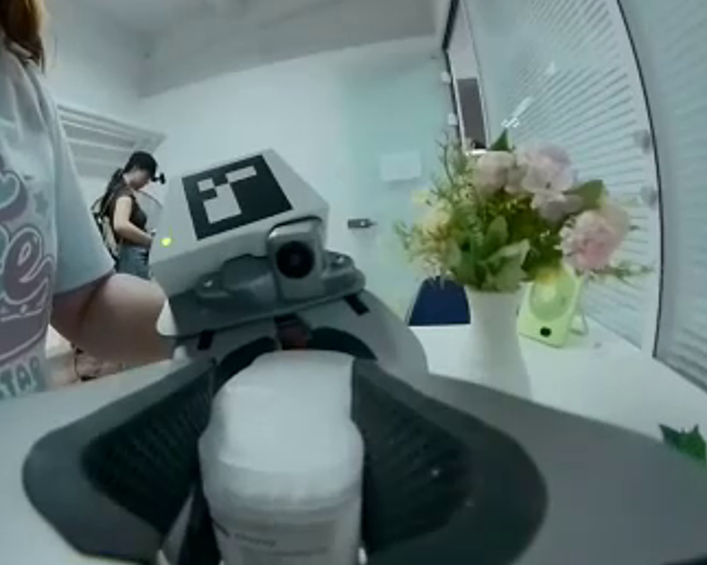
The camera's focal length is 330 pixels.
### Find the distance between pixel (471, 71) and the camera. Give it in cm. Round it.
200

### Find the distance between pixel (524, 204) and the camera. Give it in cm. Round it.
28

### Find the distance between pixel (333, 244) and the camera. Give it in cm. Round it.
259

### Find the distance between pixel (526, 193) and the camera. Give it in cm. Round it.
27

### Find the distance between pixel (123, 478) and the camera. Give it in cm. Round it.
6

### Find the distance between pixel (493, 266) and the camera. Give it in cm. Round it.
31

